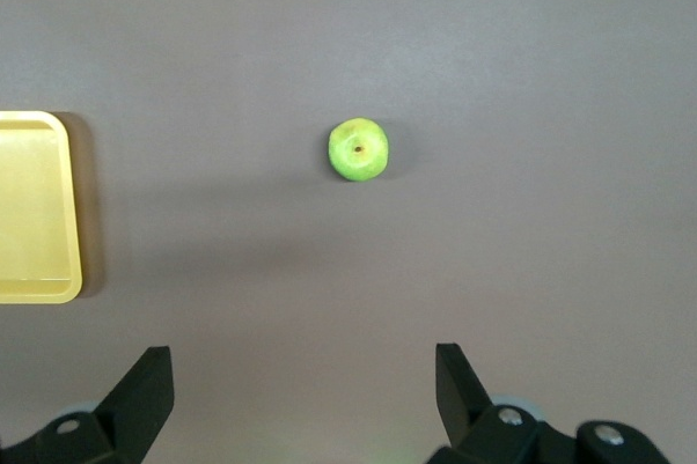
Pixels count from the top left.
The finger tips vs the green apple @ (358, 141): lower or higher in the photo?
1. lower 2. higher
1
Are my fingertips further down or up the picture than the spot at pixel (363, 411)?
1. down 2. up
2
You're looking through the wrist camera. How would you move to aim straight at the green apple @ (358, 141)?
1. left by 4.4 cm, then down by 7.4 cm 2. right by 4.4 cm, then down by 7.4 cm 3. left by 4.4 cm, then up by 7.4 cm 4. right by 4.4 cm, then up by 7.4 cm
4
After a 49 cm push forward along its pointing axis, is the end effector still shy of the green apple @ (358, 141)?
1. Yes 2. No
2
